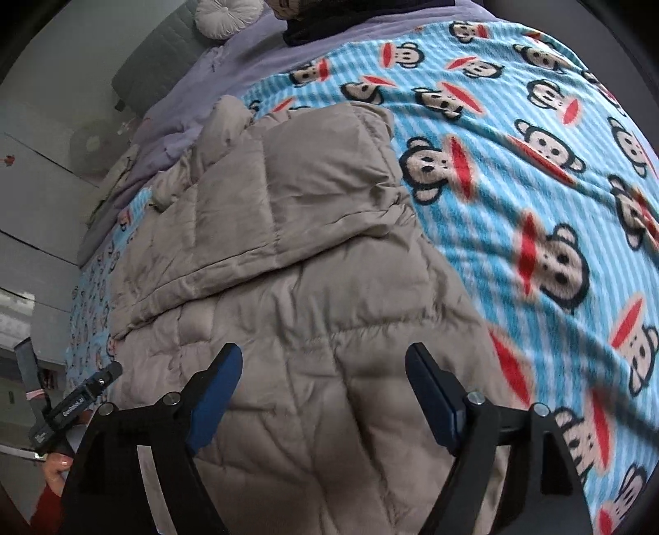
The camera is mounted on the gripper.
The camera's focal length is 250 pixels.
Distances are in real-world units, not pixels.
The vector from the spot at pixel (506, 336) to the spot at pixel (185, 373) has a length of 0.279 metres.
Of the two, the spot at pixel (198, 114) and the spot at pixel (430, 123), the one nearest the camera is the spot at pixel (430, 123).
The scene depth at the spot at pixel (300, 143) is 0.194 metres.
